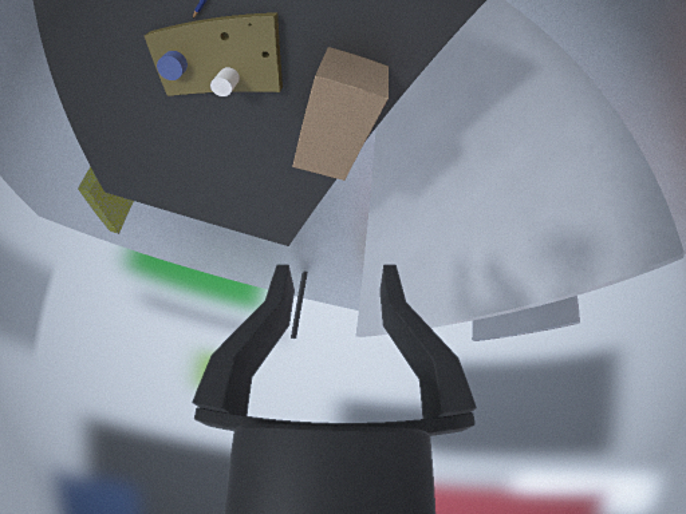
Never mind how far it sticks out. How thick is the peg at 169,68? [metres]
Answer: 0.04
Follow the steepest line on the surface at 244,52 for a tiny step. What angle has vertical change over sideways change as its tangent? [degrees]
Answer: 0
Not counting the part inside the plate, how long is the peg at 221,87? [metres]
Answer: 0.03
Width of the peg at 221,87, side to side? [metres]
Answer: 0.03
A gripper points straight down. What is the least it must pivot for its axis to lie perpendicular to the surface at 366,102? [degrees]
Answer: 0
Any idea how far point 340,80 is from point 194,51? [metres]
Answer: 0.20
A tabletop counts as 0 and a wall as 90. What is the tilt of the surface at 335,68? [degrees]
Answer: 90
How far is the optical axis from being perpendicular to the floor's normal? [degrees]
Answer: 23
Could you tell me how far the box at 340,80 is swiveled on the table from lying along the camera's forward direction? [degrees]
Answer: 14
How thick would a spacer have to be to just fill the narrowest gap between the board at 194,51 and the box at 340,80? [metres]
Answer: 0.04
